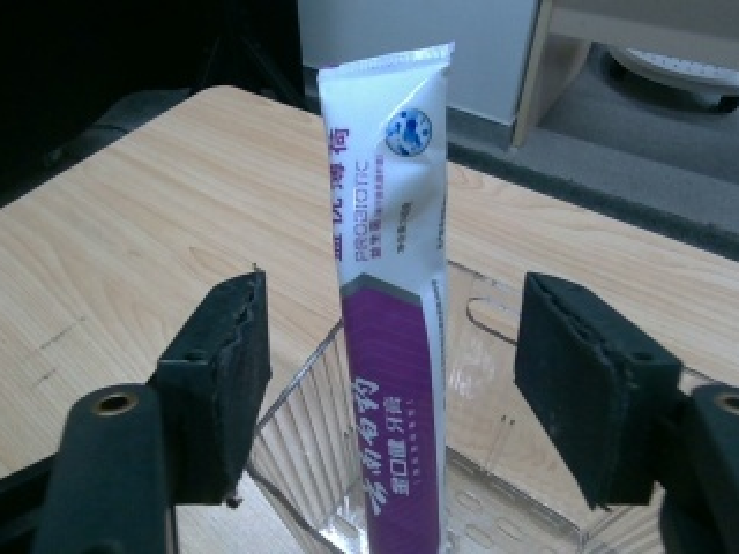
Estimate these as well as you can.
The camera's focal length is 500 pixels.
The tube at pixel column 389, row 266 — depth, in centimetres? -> Approximately 14.7 cm
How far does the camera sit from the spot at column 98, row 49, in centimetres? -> Approximately 124.5 cm
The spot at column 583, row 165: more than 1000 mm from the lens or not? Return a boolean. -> True
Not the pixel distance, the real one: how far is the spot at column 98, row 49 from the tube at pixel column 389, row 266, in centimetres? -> Approximately 142.3 cm
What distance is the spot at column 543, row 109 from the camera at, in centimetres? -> Approximately 148.3 cm
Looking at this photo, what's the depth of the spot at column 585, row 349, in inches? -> Approximately 3.1 in
